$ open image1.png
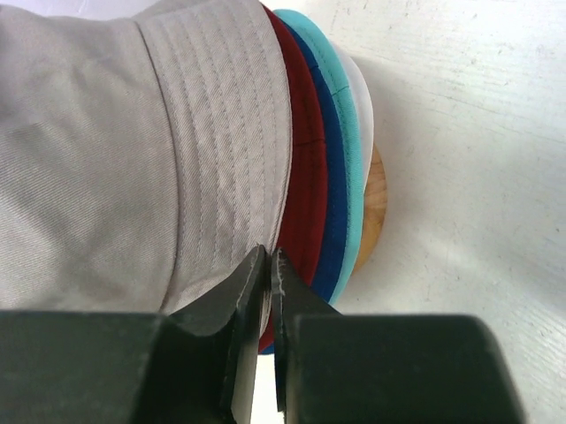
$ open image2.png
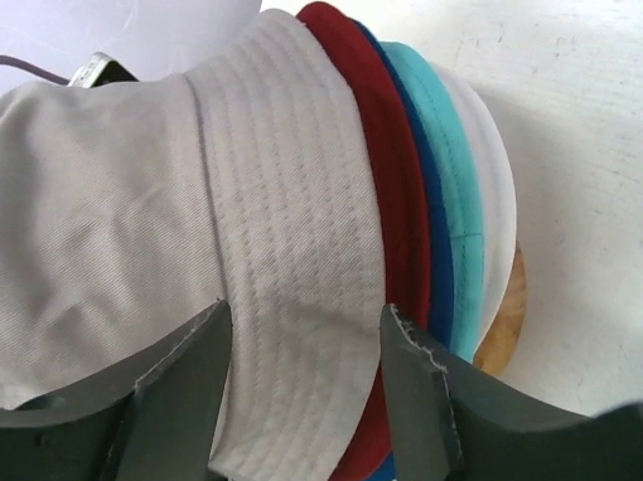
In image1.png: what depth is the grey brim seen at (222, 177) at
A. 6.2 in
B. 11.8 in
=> A
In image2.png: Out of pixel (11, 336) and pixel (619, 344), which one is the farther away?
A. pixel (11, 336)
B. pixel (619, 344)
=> B
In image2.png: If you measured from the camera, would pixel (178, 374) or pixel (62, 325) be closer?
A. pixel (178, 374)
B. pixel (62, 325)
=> A
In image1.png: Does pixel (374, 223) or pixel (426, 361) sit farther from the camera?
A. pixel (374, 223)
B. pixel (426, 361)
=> A
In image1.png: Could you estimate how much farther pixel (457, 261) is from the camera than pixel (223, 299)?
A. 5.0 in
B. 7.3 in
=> A
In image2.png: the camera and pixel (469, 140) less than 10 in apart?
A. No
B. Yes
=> B
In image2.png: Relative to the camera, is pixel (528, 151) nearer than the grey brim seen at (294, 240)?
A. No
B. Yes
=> A
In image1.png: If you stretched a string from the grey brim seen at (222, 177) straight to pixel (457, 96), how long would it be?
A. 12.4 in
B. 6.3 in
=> B
